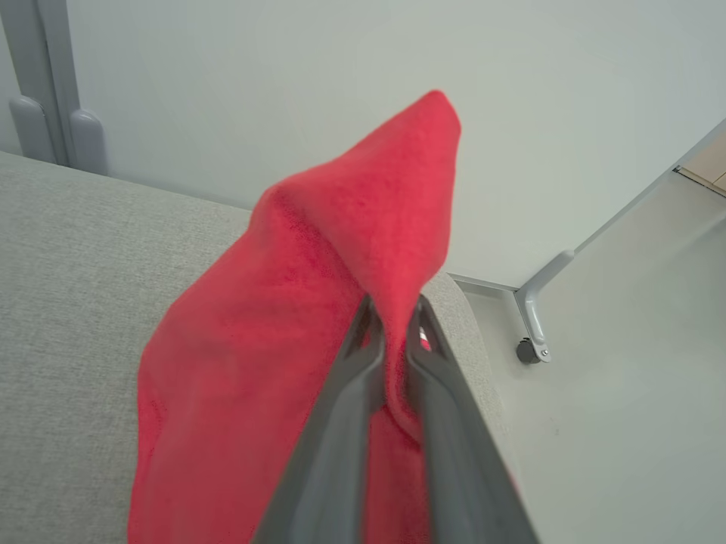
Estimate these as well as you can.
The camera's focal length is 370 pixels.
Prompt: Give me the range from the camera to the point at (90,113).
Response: 54.1 cm

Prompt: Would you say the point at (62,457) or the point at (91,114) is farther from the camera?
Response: the point at (91,114)

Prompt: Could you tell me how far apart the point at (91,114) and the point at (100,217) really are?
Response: 35.1 cm

